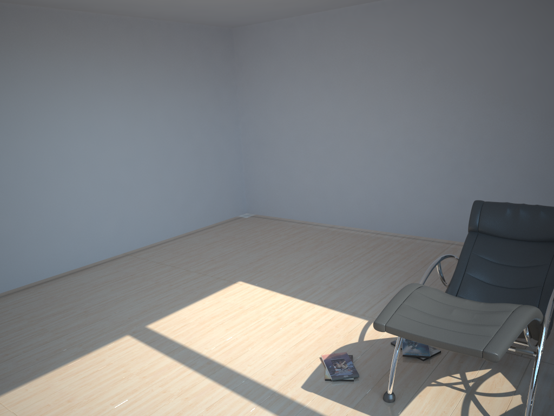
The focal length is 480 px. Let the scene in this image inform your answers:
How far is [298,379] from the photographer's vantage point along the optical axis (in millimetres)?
3240

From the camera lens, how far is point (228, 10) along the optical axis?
19.1ft

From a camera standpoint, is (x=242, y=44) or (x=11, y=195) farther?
(x=242, y=44)

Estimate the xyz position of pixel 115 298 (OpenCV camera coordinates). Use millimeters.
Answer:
(-1619, 903, 4811)

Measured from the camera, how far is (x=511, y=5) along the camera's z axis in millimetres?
4966

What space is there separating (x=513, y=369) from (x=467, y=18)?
3.78 metres

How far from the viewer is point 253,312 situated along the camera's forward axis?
169 inches

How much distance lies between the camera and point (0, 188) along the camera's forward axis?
4.92m

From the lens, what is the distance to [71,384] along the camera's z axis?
3.33 m

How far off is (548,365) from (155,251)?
4.61 m

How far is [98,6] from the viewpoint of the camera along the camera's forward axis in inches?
204

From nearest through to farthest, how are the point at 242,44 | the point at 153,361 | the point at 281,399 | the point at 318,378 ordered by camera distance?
the point at 281,399 → the point at 318,378 → the point at 153,361 → the point at 242,44

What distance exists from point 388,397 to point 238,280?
2435 mm

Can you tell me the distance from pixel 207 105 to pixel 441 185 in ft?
11.4

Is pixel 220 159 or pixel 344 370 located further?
pixel 220 159

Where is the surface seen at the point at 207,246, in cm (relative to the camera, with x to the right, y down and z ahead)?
(-92, 51, 636)

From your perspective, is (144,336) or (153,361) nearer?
(153,361)

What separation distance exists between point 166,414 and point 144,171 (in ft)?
12.8

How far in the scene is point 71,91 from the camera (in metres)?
5.41

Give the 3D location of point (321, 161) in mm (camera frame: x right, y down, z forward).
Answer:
(634, -657, 6814)

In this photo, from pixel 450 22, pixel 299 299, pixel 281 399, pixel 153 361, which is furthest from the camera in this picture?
pixel 450 22

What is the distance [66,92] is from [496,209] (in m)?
4.57

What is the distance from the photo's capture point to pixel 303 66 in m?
6.67
